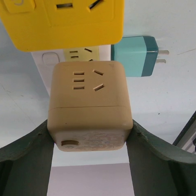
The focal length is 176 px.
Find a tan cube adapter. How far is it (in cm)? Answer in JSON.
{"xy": [89, 102], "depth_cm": 11.6}
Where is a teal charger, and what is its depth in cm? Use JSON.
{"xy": [134, 56], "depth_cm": 18.2}
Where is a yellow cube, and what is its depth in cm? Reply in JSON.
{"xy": [58, 22], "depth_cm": 8.4}
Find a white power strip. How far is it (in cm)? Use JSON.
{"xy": [46, 70], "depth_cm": 18.7}
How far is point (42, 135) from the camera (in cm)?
10.1
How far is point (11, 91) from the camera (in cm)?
25.8
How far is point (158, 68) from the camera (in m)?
0.232
